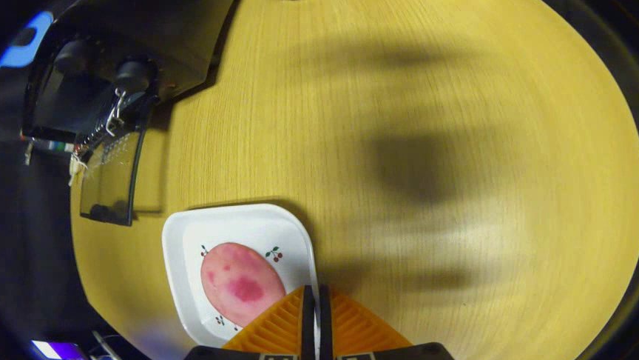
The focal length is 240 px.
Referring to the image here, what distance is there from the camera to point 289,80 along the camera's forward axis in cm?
16.2

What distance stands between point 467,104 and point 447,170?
0.049 m

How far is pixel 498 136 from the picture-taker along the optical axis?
0.108 m

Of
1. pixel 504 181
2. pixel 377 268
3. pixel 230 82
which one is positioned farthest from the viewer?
pixel 230 82

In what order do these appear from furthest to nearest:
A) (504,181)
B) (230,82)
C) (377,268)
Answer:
(230,82) → (377,268) → (504,181)

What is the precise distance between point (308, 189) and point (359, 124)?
5.6 centimetres

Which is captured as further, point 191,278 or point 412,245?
point 191,278

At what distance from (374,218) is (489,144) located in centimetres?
8.7

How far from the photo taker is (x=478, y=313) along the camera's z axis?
11.1 cm

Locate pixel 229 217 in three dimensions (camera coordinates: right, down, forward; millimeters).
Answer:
(-67, 31, 166)

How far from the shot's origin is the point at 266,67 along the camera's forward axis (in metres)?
0.171

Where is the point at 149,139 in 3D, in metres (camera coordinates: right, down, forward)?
(-0.207, -0.058, 0.231)

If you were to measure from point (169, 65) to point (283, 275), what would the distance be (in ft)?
0.716

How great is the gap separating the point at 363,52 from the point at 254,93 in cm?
9.1

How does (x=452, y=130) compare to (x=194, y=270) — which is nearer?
(x=452, y=130)

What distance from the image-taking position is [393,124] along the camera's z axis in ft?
0.444

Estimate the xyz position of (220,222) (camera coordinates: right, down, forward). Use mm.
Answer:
(-78, 38, 174)

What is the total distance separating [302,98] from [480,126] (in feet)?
0.387

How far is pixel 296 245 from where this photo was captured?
6.02 inches

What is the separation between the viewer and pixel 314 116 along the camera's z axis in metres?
0.152

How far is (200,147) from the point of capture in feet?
0.624

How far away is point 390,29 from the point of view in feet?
0.447

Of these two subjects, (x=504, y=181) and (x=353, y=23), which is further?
(x=353, y=23)
